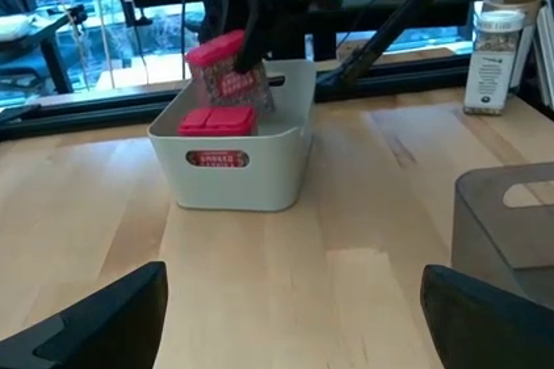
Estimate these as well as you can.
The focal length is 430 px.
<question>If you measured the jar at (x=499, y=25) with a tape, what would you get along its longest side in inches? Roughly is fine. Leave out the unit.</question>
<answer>4</answer>
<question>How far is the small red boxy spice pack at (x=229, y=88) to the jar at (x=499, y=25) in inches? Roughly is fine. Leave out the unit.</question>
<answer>12</answer>
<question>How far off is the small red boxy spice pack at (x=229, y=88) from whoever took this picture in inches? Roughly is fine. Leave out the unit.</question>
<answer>16</answer>
